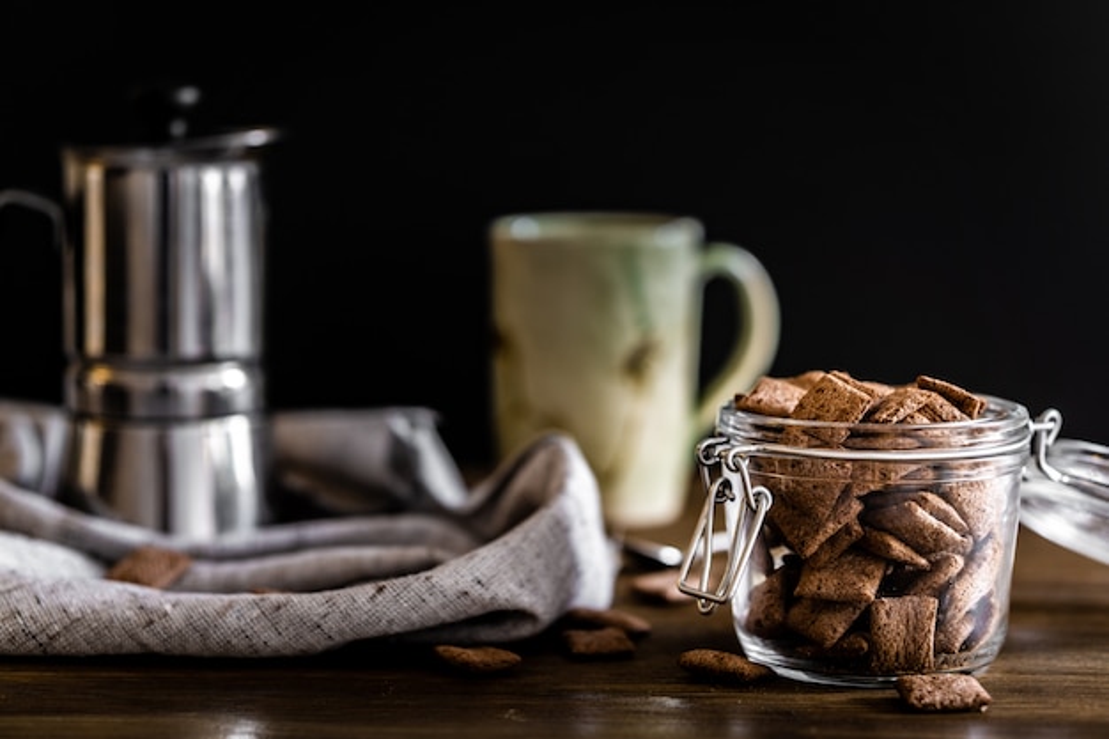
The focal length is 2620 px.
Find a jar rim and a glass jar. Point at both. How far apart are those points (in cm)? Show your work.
Jar rim: at (883, 436), depth ≈ 75.2 cm
Glass jar: at (863, 541), depth ≈ 75.1 cm
Gap across the image ≈ 3.0 cm
Depth gap = 75.2 - 75.1 = 0.1 cm
Straight-line distance = √(gap across the image² + depth gap²) = √(3.0² + 0.1²) = 3.0 cm
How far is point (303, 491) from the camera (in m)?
1.018
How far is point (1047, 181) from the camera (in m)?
1.107
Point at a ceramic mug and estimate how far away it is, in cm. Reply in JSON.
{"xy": [620, 344], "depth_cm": 102.4}
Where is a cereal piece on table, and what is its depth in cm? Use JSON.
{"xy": [943, 692], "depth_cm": 73.7}
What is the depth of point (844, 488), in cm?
75.2
